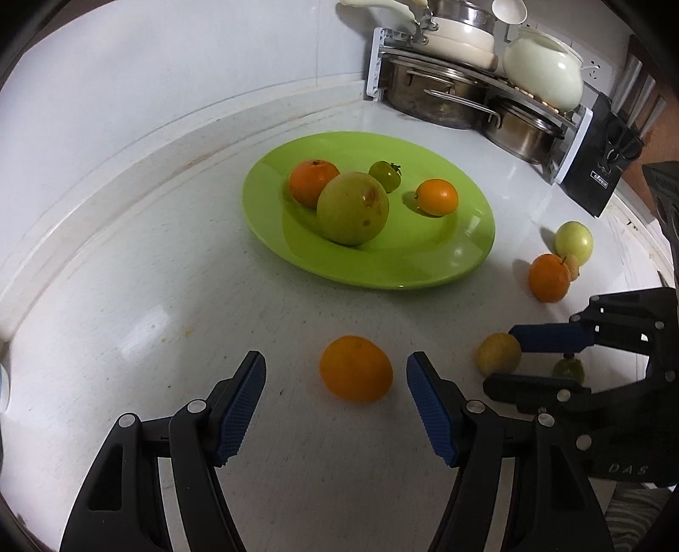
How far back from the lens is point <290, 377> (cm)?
It's 13.4cm away.

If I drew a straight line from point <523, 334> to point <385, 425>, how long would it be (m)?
It's about 0.099m.

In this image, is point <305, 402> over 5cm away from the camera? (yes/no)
Yes.

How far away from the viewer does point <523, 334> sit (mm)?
128mm or so.

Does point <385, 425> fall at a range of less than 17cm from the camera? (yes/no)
Yes.

